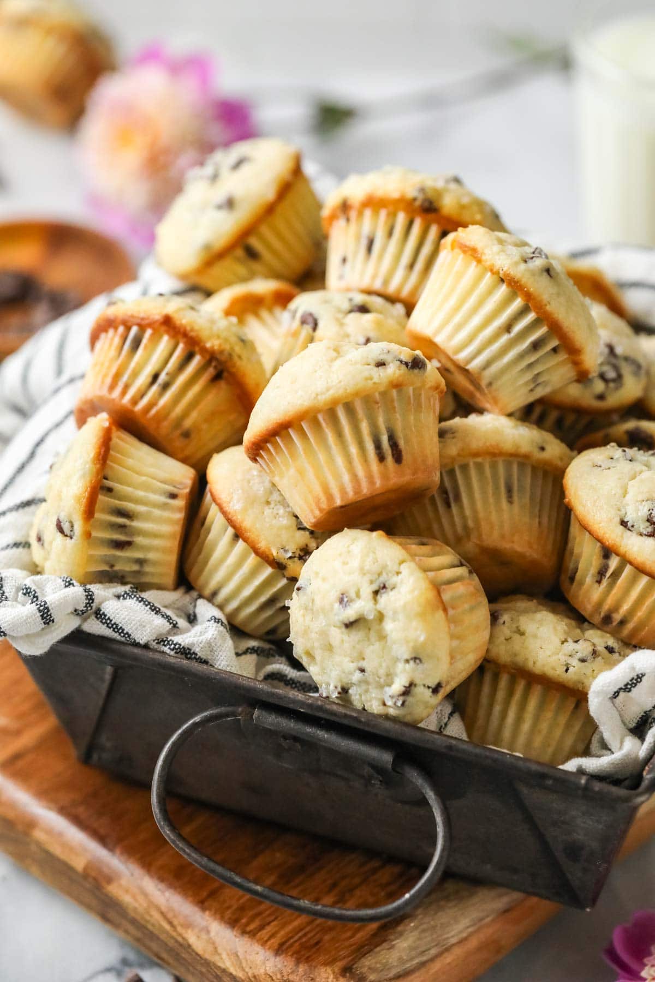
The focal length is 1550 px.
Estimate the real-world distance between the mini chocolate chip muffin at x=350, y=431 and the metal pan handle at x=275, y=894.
109 mm
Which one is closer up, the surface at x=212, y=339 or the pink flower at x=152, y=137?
the surface at x=212, y=339
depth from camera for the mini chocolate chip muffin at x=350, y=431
369 mm
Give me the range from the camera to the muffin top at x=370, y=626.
351 mm
